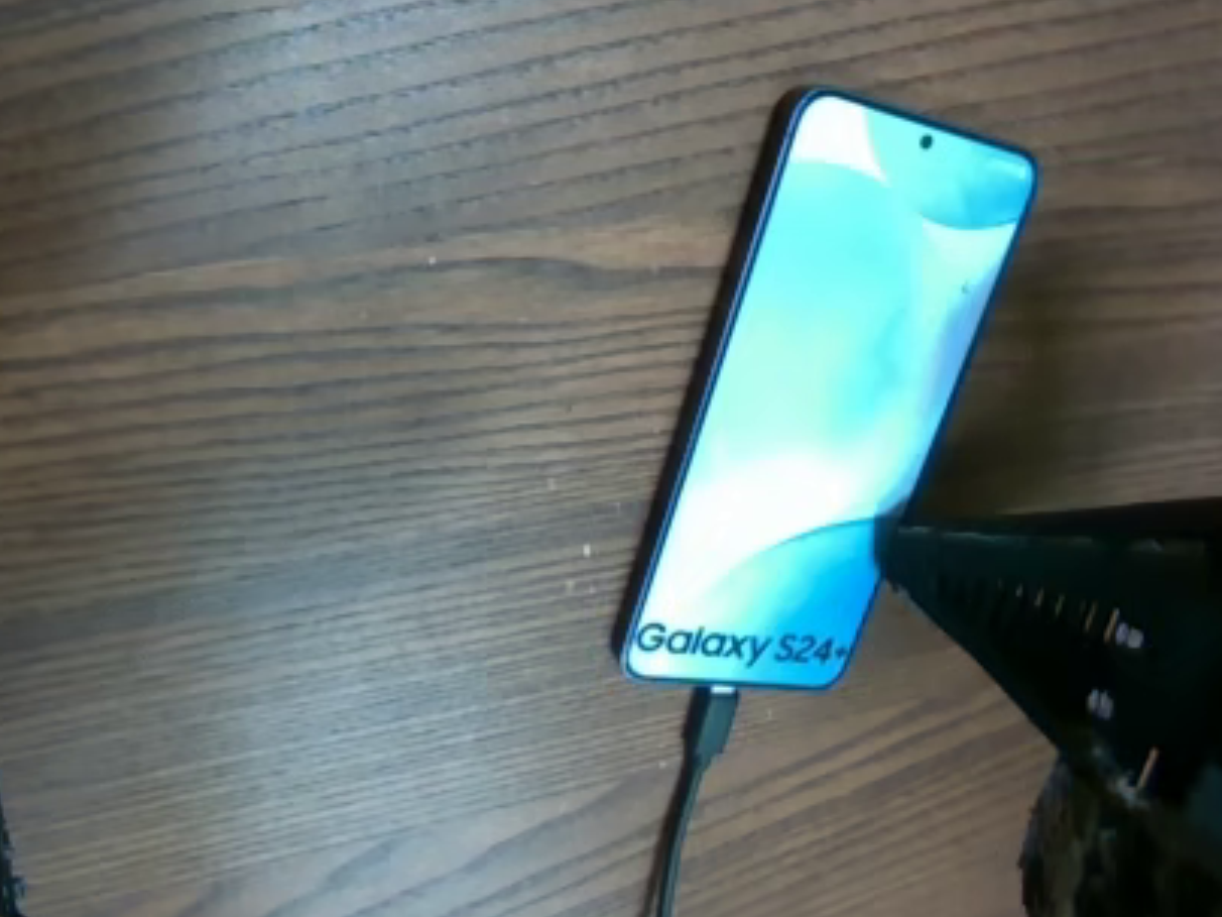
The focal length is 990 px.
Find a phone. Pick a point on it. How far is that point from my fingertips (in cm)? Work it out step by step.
Where the fingertips would meet: at (478, 817), depth ≈ 9.5 cm
Phone: at (887, 195), depth ≈ 23.8 cm
Ahead = object depth − fingertip depth = 23.8 − 9.5 = 14.3 cm
Right of the fingertips ≈ 9.8 cm
Down from the fingertips ≈ -10.0 cm
Total distance = √(ahead² + right² + down²) = √(14.3² + 9.8² + (-10.0)²) = 20.0 cm
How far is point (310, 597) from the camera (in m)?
0.243
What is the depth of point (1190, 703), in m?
0.214
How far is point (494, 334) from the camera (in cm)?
23.2
